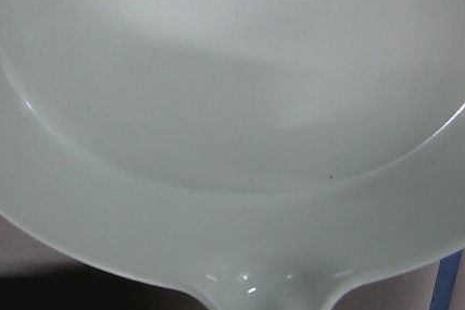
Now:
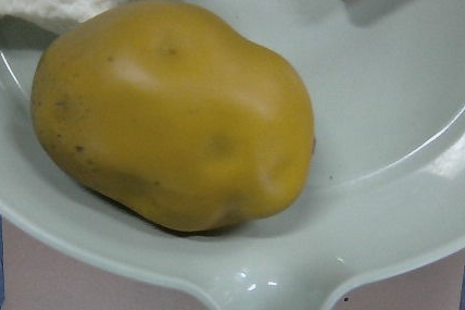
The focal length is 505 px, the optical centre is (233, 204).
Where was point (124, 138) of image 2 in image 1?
out of view
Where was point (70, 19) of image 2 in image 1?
out of view
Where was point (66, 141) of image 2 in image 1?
out of view
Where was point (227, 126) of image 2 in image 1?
out of view
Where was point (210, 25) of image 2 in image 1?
out of view
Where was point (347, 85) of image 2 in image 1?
out of view
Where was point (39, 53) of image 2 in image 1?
out of view
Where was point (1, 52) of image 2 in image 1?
out of view
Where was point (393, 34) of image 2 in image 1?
out of view
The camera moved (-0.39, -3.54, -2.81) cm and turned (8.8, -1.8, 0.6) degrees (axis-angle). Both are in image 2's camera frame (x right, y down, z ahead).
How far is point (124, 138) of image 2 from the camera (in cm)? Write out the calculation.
Match in image 1: out of view, so can't triangulate
Depth by eye ≈ 13.8 cm
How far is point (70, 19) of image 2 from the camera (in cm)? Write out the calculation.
Match in image 1: out of view, so can't triangulate
Depth by eye ≈ 16.7 cm
